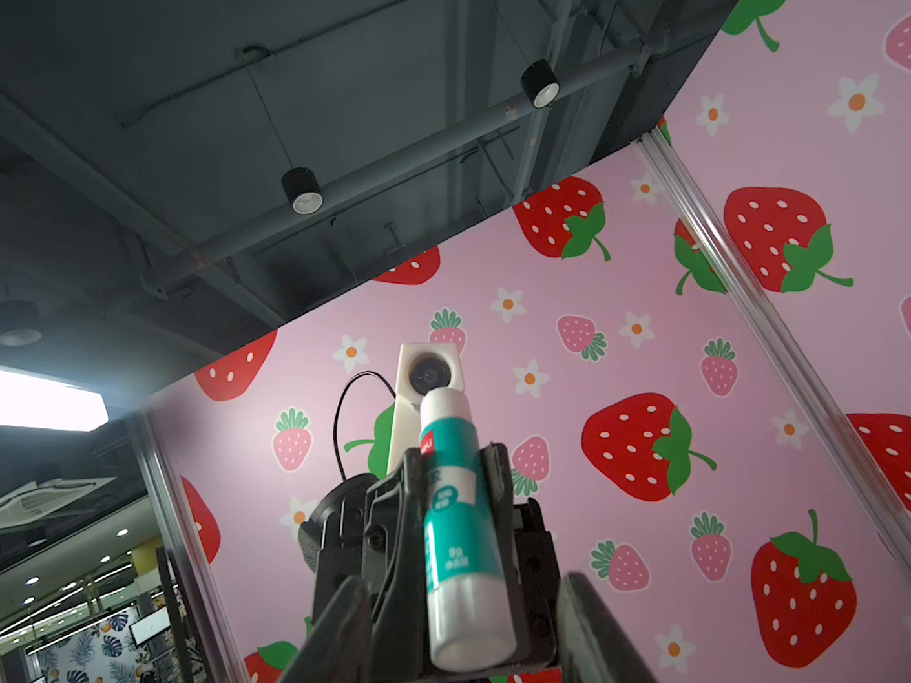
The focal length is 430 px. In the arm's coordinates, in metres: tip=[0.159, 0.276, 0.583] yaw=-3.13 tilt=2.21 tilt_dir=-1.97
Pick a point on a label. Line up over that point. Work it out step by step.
Label: at (462, 546)
Spot straight below the gripper: (466, 608)
Error right in the picture ≈ 0.005 m
Error up in the picture ≈ 0.009 m
Picture right, in the arm's axes = (cos(yaw), sin(yaw)) = (cos(-3.13), sin(-3.13)) = (-1.000, -0.012)
Picture up, in the arm's axes = (-sin(yaw), cos(yaw)) = (0.012, -1.000)
Move = error right × picture right + error up × picture up = 0.005 × (-1.000, -0.012) + 0.009 × (0.012, -1.000) = (-0.005, -0.009) m
New position = tip + move = (0.159, 0.276) + (-0.005, -0.009) = (0.154, 0.267) m
Distance to move = √((-0.005)² + (-0.009)²) = 0.010 m
Lined up before moving (within 0.02 m)? 0.010 < 0.02, so yes
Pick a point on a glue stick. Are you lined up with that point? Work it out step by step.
Glue stick: at (466, 590)
Spot straight below the gripper: (466, 608)
Error right in the picture ≈ 0.002 m
Error up in the picture ≈ 0.003 m
Picture right, in the arm's axes = (cos(yaw), sin(yaw)) = (cos(-3.13), sin(-3.13)) = (-1.000, -0.012)
Picture up, in the arm's axes = (-sin(yaw), cos(yaw)) = (0.012, -1.000)
Move = error right × picture right + error up × picture up = 0.002 × (-1.000, -0.012) + 0.003 × (0.012, -1.000) = (-0.002, -0.003) m
New position = tip + move = (0.159, 0.276) + (-0.002, -0.003) = (0.157, 0.273) m
Distance to move = √((-0.002)² + (-0.003)²) = 0.004 m
Lined up (within 0.02 m)? 0.004 < 0.02, so yes
